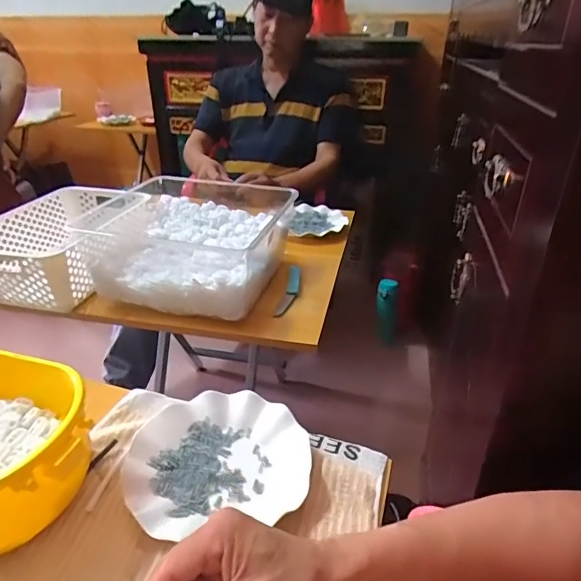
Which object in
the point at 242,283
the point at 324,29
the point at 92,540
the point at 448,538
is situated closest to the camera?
the point at 448,538

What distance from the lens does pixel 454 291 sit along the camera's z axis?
2.397 ft

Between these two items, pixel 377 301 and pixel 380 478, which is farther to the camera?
pixel 377 301

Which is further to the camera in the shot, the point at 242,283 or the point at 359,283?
the point at 359,283

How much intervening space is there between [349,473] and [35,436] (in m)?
0.315

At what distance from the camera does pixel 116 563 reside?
1.290 ft

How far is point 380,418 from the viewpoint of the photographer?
1.401 meters

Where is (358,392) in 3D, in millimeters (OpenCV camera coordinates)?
(210, 314, 1401)

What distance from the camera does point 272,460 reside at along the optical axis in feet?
1.570

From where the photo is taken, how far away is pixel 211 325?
708mm

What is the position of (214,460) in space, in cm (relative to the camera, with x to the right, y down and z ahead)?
(-8.0, 17.8, 47.8)

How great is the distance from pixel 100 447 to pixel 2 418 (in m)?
0.101

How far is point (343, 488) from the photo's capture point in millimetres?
449

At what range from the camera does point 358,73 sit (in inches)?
58.95

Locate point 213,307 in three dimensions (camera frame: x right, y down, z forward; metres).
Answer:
(-0.119, 0.026, 0.696)

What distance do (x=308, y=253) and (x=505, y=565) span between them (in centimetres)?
67.9

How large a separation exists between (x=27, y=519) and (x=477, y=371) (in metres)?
1.308

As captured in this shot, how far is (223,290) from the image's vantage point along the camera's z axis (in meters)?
0.668

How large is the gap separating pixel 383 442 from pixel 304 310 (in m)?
0.810

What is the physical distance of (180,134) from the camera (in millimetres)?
1668

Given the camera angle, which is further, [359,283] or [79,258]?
[359,283]

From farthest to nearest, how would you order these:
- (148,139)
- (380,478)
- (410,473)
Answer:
1. (148,139)
2. (410,473)
3. (380,478)

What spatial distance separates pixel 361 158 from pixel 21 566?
1353mm
